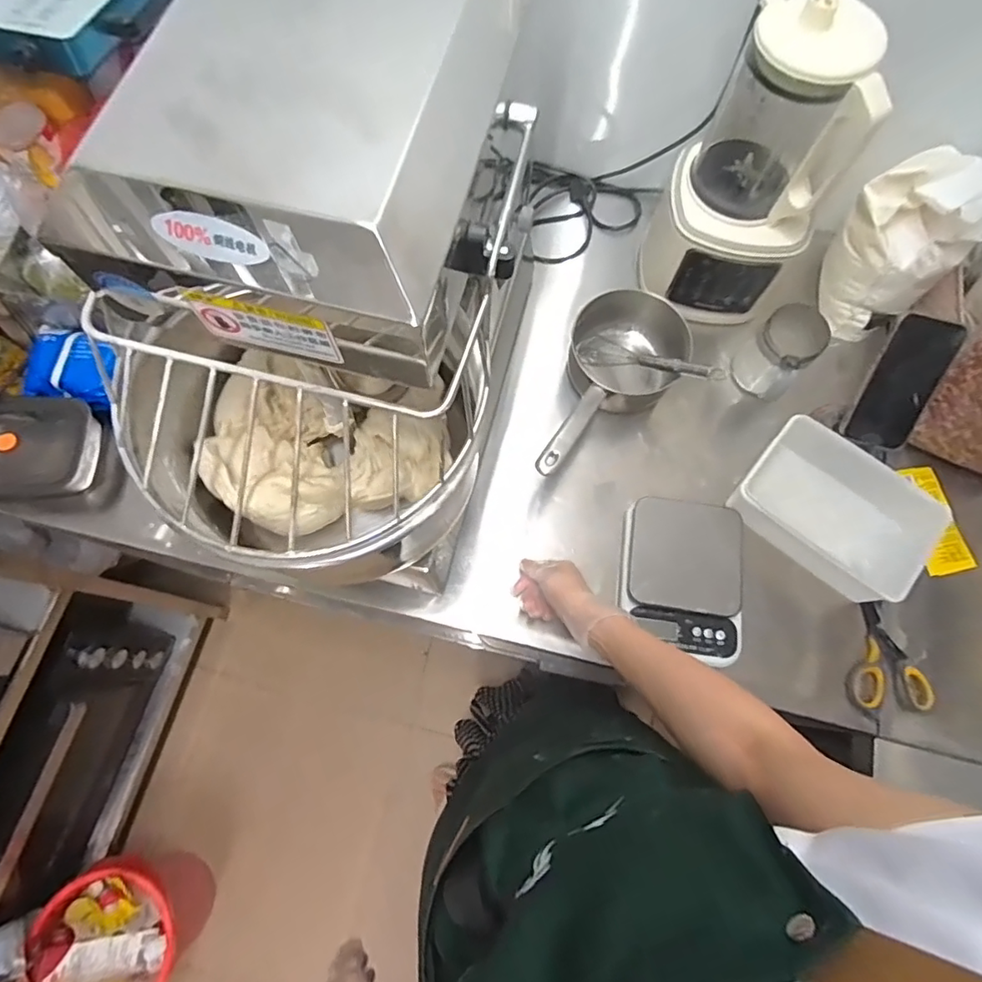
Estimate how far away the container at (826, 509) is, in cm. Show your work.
Edge pixels: (759, 457), (923, 571)
True size ≈ 25.3 cm
Apparent size = √((923 - 759)² + (571 - 457)²) = 200 px
Focal length ≈ 550 px
Distance from the camera = focal length × true size / apparent size = 550 × 25.3 / 200 = 69.6 cm
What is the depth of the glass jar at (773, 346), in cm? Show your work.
Edge pixels: (738, 391), (819, 311)
True size ≈ 15.6 cm
Apparent size = √((819 - 738)² + (391 - 311)²) = 114 px
Distance from the camera = focal length × true size / apparent size = 550 × 15.6 / 114 = 75.3 cm
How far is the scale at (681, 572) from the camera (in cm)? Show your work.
Edge pixels: (700, 502), (700, 660)
True size ≈ 19.9 cm
Apparent size = 660 - 502 = 158 px
Distance from the camera = focal length × true size / apparent size = 550 × 19.9 / 158 = 69.3 cm
